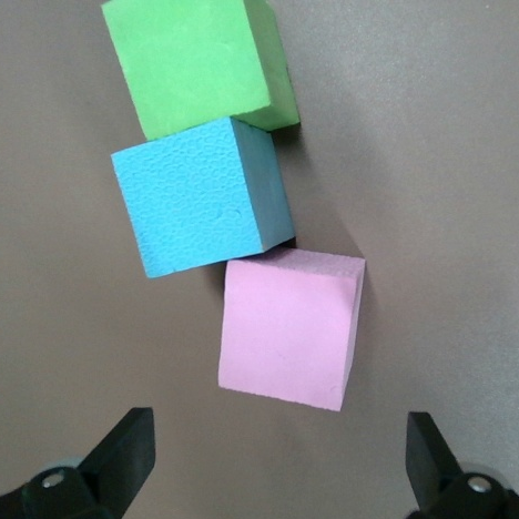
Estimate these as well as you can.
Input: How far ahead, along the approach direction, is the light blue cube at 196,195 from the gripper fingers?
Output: 3.2 cm
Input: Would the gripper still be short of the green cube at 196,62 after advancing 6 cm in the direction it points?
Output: nope
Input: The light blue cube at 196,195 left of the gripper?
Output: yep
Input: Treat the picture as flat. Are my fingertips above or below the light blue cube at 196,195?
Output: below
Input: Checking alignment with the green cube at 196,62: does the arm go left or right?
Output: left
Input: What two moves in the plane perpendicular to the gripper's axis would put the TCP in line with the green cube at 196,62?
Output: left by 3.6 cm, then up by 14.7 cm
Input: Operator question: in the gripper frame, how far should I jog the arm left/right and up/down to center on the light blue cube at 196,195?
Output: left by 3.9 cm, then up by 9.3 cm
